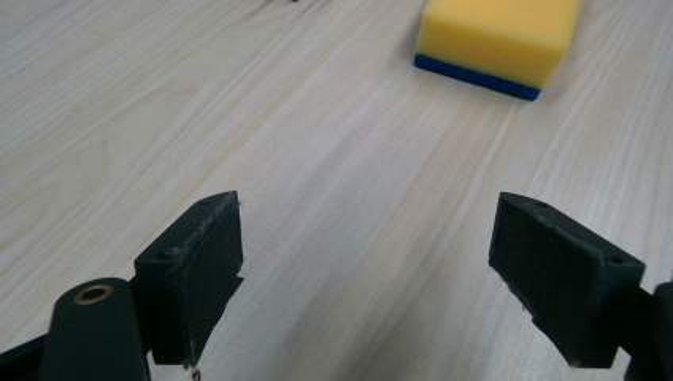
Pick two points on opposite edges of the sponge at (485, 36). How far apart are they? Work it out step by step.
Physical size ~ 6.8 cm
Edge pixels: (421, 24), (566, 53)
Size in pixels = sqrt((566 - 421)**2 + (53 - 24)**2) = 148 px
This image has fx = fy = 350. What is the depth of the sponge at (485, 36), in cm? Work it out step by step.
Depth = focal length * physical size / size in pixels = 350 * 6.8 / 148 = 16.1 cm
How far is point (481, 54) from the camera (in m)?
0.17
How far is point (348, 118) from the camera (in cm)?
18.3
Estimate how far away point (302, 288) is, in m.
0.14
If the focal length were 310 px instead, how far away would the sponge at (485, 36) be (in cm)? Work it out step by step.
Depth = focal length * physical size / size in pixels = 310 * 6.8 / 148 = 14.2 cm
